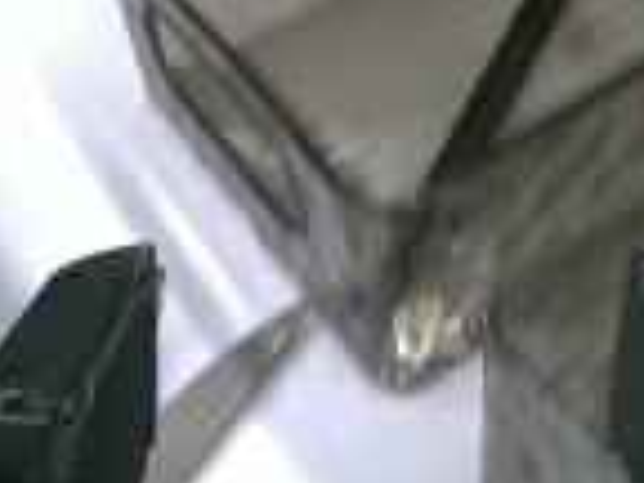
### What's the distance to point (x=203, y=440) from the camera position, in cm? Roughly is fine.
Estimated at 25 cm.

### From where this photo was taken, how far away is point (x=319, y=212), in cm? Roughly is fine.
Estimated at 22 cm.

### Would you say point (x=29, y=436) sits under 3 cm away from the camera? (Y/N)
N.

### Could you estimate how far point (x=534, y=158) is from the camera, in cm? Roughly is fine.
Approximately 20 cm.

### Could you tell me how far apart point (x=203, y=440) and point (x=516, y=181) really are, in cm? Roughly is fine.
It's about 10 cm.

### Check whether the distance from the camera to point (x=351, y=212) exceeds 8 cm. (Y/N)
Y.

